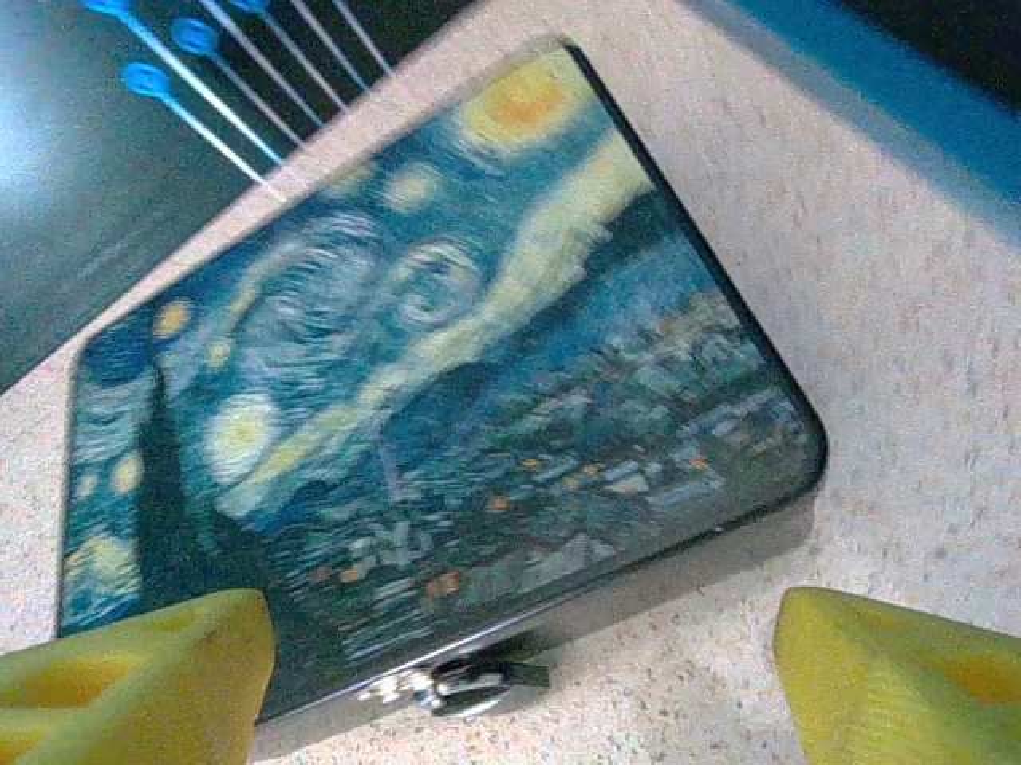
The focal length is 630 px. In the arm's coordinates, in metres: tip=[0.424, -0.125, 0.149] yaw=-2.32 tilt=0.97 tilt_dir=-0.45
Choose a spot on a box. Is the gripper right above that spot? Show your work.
Box: at (447, 383)
Going straight down, the gripper lands at: (685, 654)
Gap right in the picture ≈ -0.043 m
Gap up in the picture ≈ 0.070 m
Picture right, in the arm's axes = (cos(yaw), sin(yaw)) = (cos(-2.32), sin(-2.32)) = (-0.681, -0.732)
Picture up, in the arm's axes = (-sin(yaw), cos(yaw)) = (0.732, -0.681)
Move = gap right × picture right + gap up × picture up = -0.043 × (-0.681, -0.732) + 0.070 × (0.732, -0.681) = (0.081, -0.016) m
Goal = tip + move = (0.424, -0.125) + (0.081, -0.016) = (0.505, -0.141) m
Distance to move = √(0.081² + (-0.016)²) = 0.083 m
Lined up (within 0.02 m)? 0.083 ≥ 0.02, so no
